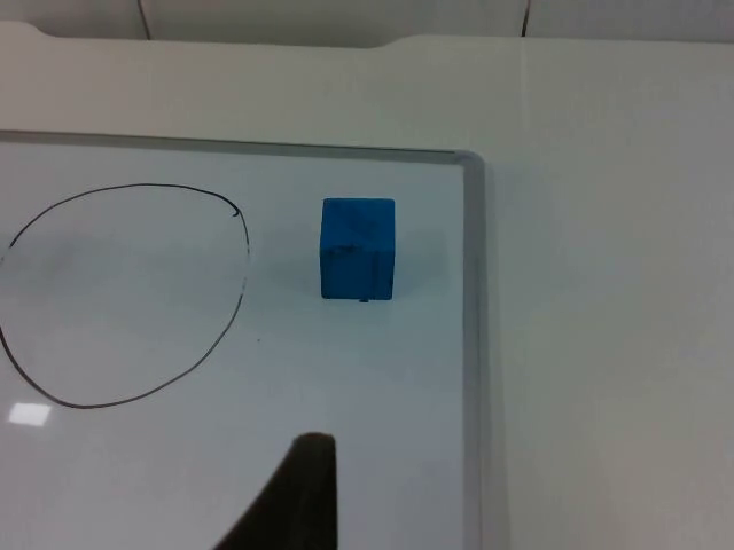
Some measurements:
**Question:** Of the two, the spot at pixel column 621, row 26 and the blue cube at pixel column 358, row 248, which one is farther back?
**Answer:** The spot at pixel column 621, row 26 is the more distant one.

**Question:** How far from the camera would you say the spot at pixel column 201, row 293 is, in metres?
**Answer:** 0.490 m from the camera.

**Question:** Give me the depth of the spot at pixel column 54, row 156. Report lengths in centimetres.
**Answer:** The spot at pixel column 54, row 156 sits about 59.4 cm away.

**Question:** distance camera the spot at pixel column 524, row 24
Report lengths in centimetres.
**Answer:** 73.3 cm, roughly.

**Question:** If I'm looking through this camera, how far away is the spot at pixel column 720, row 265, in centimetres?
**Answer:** I'd say 50.4 cm.

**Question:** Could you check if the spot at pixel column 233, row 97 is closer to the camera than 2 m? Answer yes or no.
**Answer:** yes

